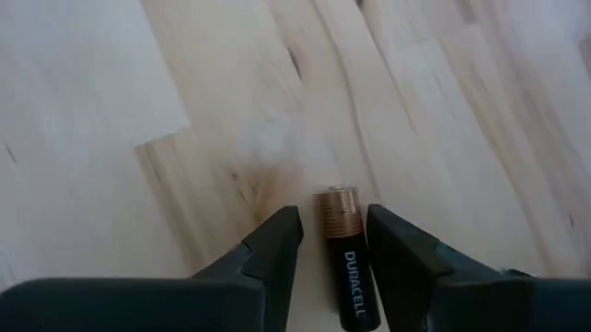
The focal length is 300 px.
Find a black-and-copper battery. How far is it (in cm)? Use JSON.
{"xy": [339, 212], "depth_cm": 8.9}
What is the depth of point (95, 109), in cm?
8.6
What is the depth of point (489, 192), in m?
0.108
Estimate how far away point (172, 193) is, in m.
0.089
